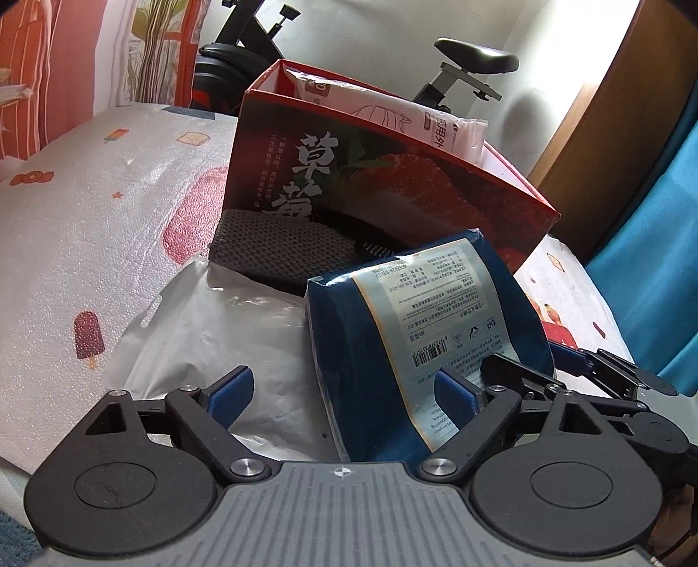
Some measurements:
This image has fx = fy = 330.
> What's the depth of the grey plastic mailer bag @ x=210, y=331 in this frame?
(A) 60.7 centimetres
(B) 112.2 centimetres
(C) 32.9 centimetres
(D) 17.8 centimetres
D
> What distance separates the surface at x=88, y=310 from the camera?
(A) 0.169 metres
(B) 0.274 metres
A
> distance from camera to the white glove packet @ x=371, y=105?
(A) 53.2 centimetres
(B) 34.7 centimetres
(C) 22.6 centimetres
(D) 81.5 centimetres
B
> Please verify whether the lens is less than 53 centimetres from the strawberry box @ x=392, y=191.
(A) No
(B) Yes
B
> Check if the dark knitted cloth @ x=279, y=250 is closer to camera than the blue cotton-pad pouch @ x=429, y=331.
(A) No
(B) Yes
A
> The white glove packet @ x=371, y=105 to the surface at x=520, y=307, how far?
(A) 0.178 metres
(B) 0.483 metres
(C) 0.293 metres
C
